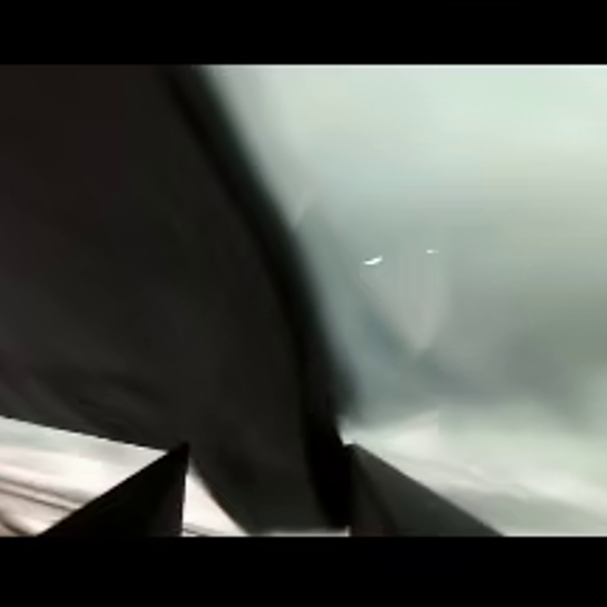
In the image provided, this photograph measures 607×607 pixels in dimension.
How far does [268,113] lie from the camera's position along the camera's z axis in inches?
5.04

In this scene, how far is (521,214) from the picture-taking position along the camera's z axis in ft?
0.39

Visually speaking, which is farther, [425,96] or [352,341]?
[352,341]

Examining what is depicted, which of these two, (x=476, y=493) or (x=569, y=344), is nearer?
(x=569, y=344)

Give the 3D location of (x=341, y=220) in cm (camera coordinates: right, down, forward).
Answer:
(0.8, -1.8, 13.8)

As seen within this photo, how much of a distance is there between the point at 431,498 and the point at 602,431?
4.2 centimetres

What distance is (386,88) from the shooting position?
0.11 meters

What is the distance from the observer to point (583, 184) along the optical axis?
11.0cm

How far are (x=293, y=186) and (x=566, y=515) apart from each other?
12.2 cm

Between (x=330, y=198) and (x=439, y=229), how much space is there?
0.92 inches

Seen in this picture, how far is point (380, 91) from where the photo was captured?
11.4 cm

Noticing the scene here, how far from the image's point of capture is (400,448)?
194 millimetres

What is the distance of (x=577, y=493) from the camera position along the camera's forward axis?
173 mm

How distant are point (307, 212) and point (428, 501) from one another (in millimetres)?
71

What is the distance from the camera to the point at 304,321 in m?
0.17

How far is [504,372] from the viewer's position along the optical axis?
151 mm

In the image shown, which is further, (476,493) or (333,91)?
(476,493)

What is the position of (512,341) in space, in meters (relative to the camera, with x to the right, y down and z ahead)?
(0.045, 0.008, 0.142)

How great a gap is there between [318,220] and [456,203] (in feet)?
0.10

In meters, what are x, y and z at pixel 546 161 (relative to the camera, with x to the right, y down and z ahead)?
(0.040, -0.023, 0.110)

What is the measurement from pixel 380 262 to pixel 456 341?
2.6 cm
